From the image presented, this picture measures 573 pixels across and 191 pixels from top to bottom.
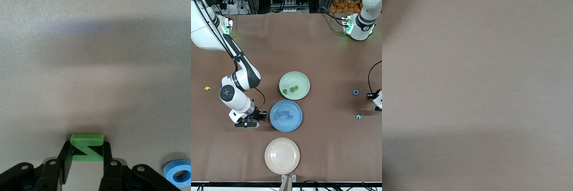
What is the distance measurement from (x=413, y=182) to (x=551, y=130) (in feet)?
0.312

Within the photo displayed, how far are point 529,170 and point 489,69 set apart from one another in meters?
0.068

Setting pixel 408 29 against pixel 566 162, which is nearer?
pixel 566 162

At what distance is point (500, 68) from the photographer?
0.207 metres

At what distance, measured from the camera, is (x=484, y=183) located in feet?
0.660

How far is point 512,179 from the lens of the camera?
0.654 ft

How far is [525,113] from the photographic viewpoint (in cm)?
20.2

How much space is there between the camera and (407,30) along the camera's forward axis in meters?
0.218

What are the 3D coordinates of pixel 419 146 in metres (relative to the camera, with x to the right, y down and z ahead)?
(-0.039, 0.034, 0.209)

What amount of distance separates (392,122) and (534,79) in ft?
0.316

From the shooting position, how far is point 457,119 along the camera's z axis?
0.208 m

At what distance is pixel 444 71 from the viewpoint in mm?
212

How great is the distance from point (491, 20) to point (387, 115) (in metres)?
0.092

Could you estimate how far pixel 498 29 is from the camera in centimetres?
21.0

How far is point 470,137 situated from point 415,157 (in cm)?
4.0

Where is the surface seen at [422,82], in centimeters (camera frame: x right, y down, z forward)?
(-3.7, -0.9, 21.3)

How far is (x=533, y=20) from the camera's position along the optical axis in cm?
20.7

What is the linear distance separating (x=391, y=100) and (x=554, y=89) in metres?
0.106

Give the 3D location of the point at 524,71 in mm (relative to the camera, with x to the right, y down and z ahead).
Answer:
(28, -14, 205)
